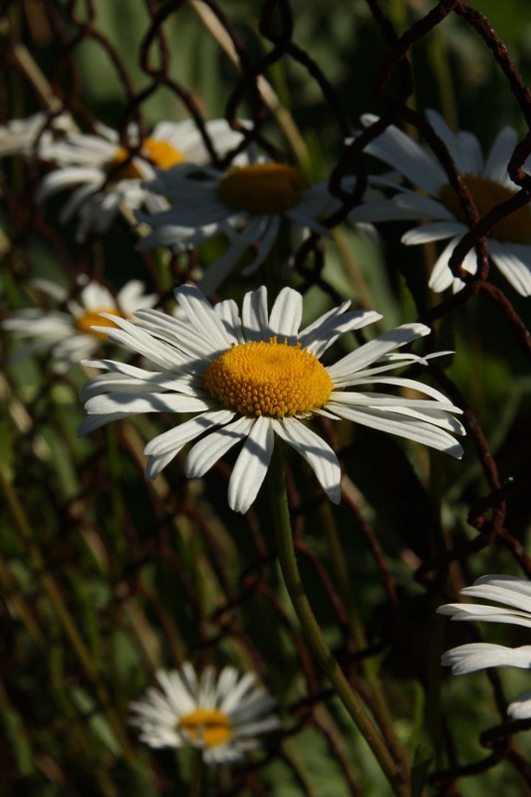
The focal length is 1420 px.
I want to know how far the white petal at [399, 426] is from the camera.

0.193 metres

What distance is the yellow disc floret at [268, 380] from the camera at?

0.200 metres

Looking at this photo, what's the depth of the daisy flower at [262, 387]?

0.200 metres

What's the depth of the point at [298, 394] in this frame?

0.201 metres

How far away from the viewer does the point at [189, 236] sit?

0.245 metres

